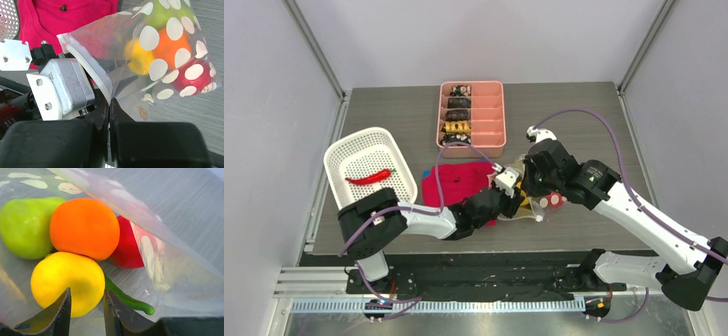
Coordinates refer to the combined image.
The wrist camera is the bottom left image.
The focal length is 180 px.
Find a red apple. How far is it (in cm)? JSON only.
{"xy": [129, 248], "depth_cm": 21.8}
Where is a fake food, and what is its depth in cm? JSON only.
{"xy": [84, 227], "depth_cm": 17.9}
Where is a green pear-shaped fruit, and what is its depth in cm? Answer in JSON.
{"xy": [24, 225], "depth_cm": 19.8}
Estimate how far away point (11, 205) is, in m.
0.206
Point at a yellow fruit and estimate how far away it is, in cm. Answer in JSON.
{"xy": [65, 282], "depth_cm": 17.1}
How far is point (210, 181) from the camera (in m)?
0.398
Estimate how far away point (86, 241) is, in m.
0.181
